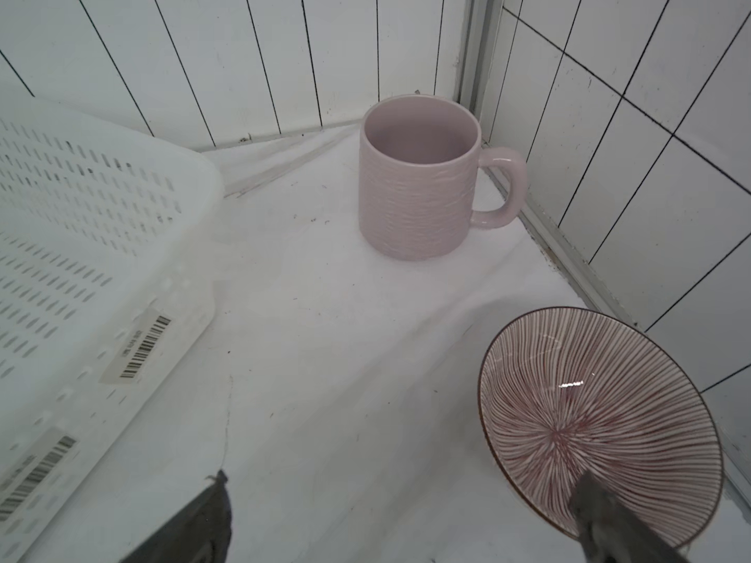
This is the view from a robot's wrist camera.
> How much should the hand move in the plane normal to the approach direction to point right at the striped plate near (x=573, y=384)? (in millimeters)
105 to the right and 51 down
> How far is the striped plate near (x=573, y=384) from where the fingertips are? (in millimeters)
162
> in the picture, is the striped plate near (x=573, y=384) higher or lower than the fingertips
higher
